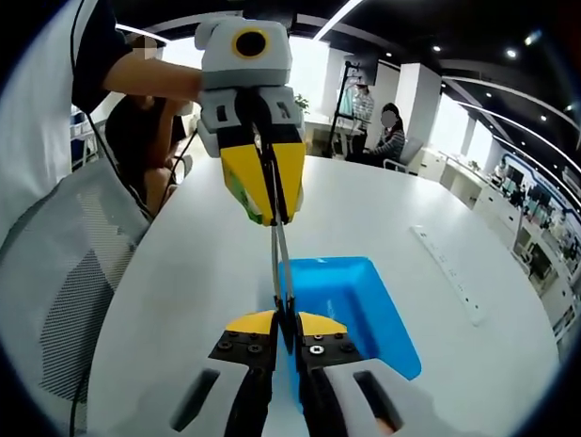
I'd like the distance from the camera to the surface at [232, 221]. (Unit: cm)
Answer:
roughly 35.0 centimeters
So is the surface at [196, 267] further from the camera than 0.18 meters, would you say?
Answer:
yep
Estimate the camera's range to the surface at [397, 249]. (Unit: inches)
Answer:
roughly 13.8 inches
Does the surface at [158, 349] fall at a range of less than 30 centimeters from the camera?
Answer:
yep
